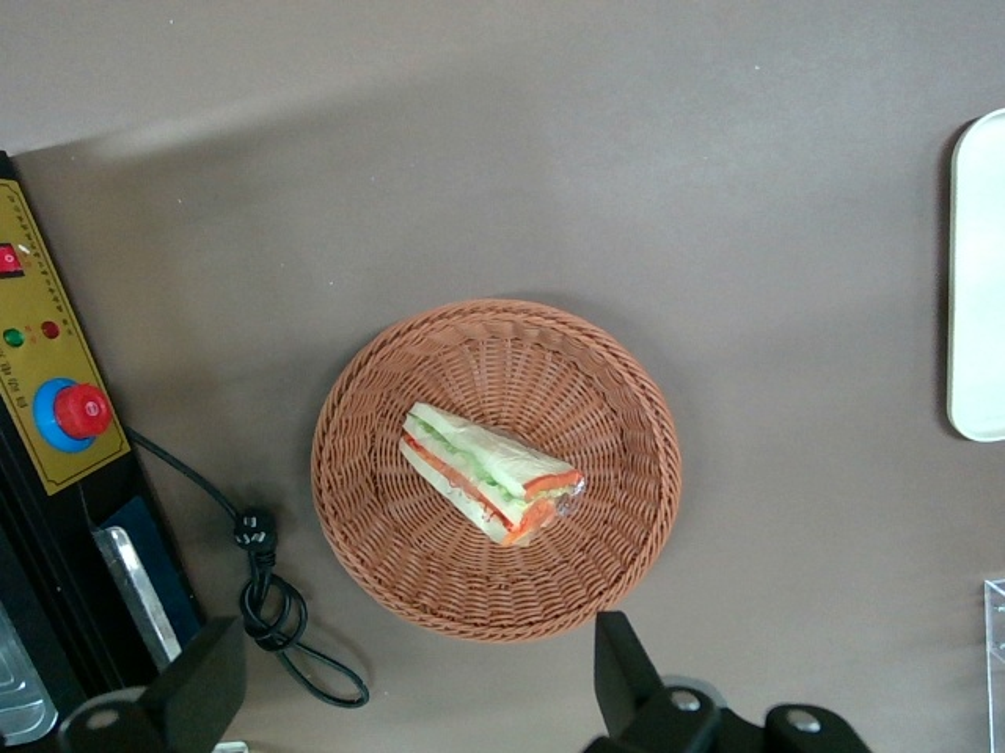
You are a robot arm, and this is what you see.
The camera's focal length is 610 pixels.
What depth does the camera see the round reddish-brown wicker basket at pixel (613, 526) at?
Roughly 531 mm.
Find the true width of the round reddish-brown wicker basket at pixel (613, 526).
The round reddish-brown wicker basket at pixel (613, 526): about 292 mm.
